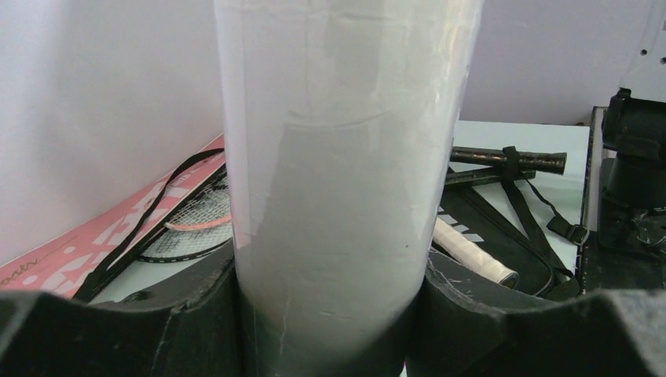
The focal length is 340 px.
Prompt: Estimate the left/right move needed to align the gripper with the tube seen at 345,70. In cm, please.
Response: Right 0.4 cm

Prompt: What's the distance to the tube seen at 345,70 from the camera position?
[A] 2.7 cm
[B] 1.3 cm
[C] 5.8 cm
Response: [C]

